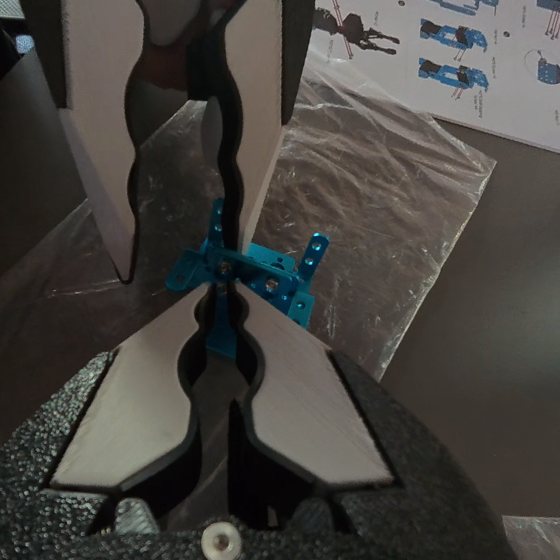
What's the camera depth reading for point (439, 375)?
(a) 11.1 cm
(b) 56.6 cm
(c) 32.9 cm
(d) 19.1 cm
(d) 19.1 cm
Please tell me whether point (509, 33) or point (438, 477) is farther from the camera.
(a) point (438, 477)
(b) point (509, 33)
(b) point (509, 33)
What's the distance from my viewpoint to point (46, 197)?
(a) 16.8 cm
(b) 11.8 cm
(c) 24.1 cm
(a) 16.8 cm
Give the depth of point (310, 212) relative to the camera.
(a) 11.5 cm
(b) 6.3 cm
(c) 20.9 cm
(c) 20.9 cm
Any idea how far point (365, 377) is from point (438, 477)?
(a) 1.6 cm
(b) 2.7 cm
(b) 2.7 cm
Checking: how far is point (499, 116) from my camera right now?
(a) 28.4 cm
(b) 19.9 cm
(a) 28.4 cm
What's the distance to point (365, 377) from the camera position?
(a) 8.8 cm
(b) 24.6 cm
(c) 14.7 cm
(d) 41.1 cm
(a) 8.8 cm
